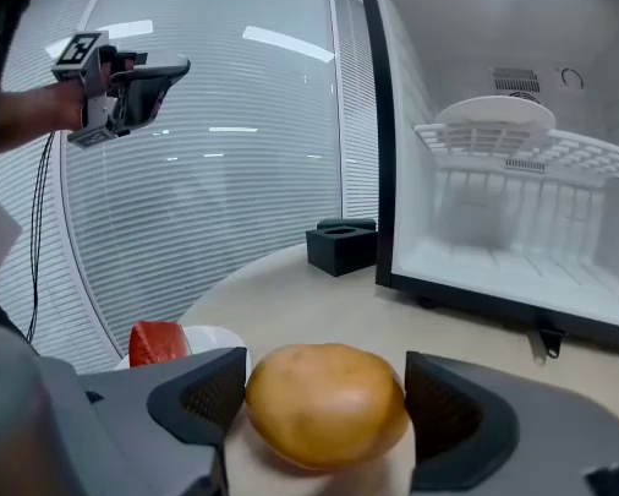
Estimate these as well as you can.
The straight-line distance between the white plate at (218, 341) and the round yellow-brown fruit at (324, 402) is 17 cm.
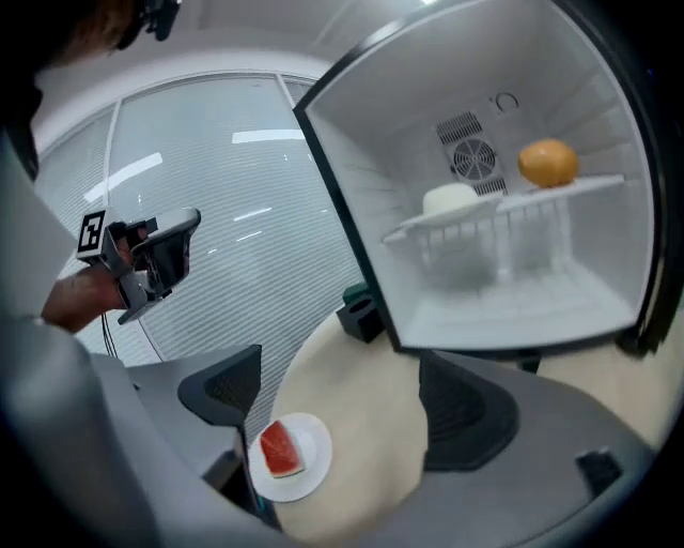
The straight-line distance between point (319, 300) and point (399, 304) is 61 cm.
